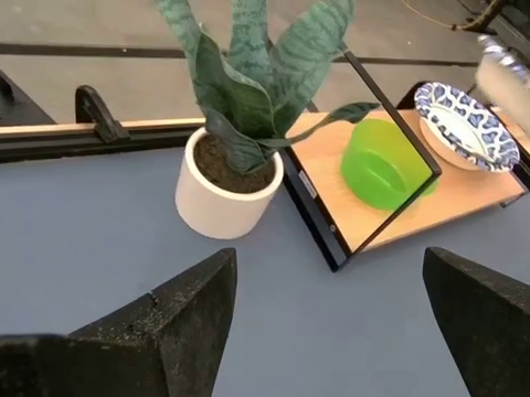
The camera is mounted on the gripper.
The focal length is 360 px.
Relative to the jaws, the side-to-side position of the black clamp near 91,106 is 22.5 cm left.
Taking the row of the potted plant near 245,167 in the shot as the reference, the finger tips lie below it.
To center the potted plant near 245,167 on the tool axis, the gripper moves 6.0 cm left and 2.5 cm down.
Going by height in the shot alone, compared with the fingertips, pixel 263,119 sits higher.
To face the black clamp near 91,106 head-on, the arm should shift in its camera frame up.
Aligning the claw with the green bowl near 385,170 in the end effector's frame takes 8.1 cm right and 4.3 cm down.
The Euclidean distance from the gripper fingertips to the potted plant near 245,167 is 23.0 cm.
